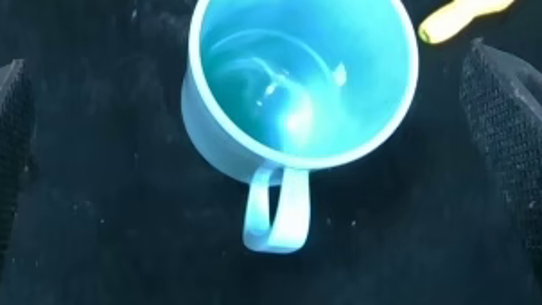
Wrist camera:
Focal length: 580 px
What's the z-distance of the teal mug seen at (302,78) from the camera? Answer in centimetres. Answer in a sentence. The distance between the lens and the teal mug seen at (302,78) is 26.6 cm.
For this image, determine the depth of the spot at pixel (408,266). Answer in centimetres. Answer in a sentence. The range from the camera to the spot at pixel (408,266) is 28.0 cm.
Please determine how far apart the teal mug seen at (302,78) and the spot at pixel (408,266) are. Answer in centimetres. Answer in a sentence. A string stretched from the teal mug seen at (302,78) to the spot at pixel (408,266) would measure 9.9 cm.
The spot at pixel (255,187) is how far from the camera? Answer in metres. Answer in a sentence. The spot at pixel (255,187) sits 0.239 m from the camera.
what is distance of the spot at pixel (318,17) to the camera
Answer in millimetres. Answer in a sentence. Relative to the camera, the spot at pixel (318,17) sits at a depth of 229 mm.
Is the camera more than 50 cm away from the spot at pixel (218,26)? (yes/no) no
